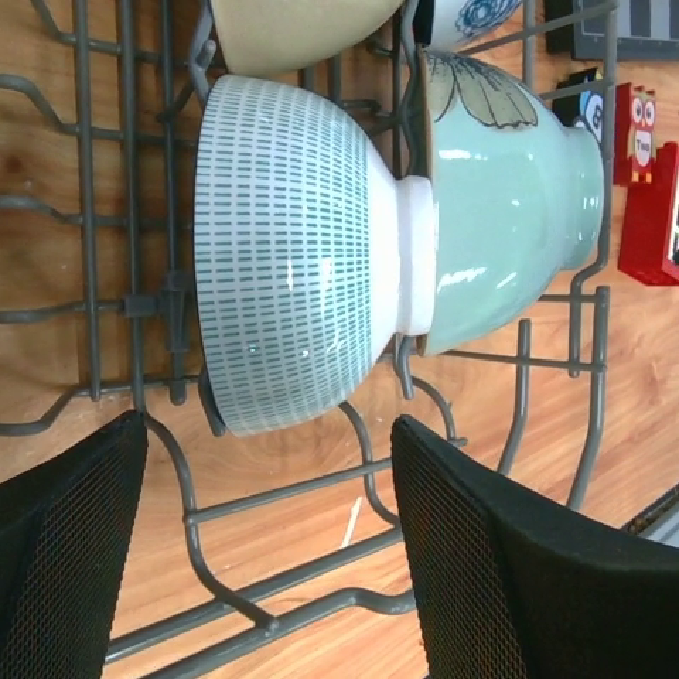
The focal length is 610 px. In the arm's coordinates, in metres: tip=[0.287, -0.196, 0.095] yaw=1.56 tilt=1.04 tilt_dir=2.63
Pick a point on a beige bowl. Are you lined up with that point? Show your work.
Beige bowl: at (280, 34)
Spot straight below the gripper: (229, 414)
Gap right in the picture ≈ 0.013 m
Gap up in the picture ≈ 0.102 m
Picture right, in the arm's axes = (cos(yaw), sin(yaw)) = (cos(1.56), sin(1.56)) = (0.011, 1.000)
Picture up, in the arm's axes = (-sin(yaw), cos(yaw)) = (-1.000, 0.011)
Move = gap right × picture right + gap up × picture up = 0.013 × (0.011, 1.000) + 0.102 × (-1.000, 0.011) = (-0.102, 0.014) m
Target = tip + move = (0.287, -0.196) + (-0.102, 0.014) = (0.185, -0.182) m
Length of the move = √((-0.102)² + 0.014²) = 0.103 m
Lined up (within 0.02 m)? 0.103 ≥ 0.02, so no
